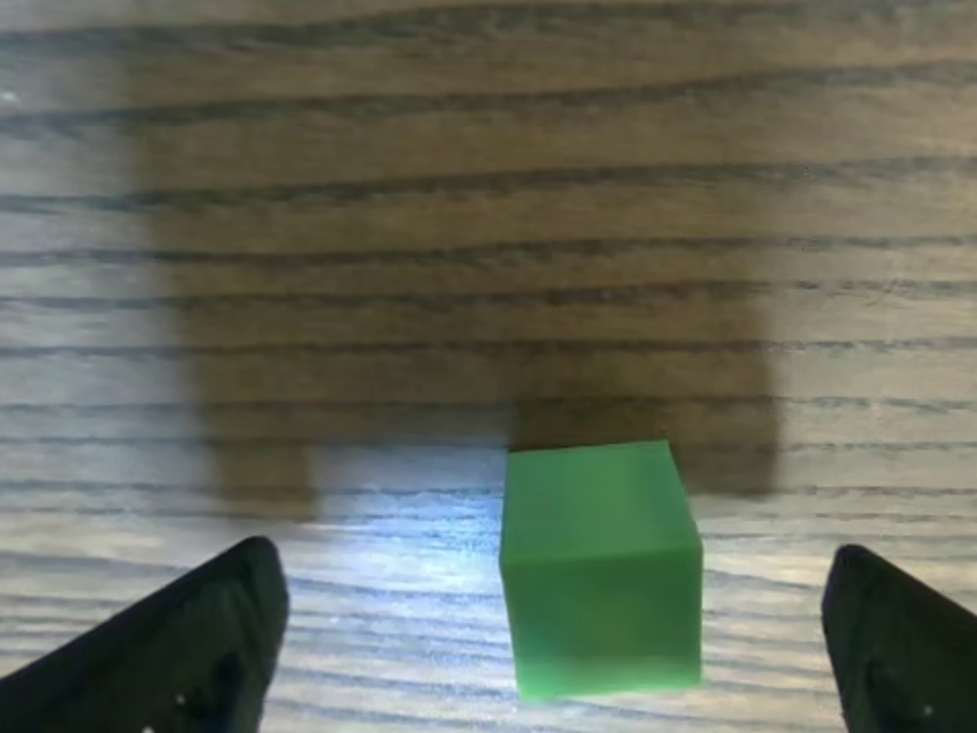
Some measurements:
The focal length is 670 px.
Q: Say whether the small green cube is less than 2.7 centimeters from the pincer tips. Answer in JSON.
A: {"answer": true}
